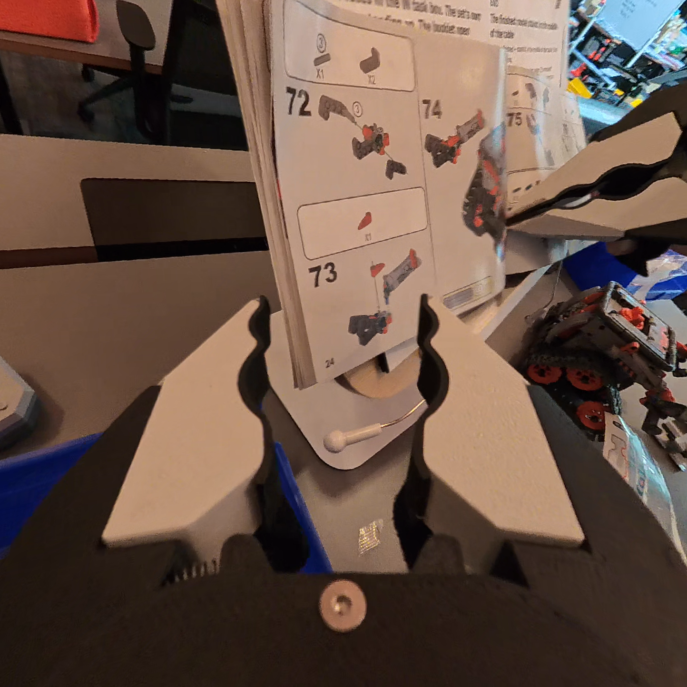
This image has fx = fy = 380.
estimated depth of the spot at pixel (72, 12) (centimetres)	115
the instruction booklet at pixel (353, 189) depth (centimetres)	15
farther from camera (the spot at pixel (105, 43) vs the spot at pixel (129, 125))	spot at pixel (129, 125)
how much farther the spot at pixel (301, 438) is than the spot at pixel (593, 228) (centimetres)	11
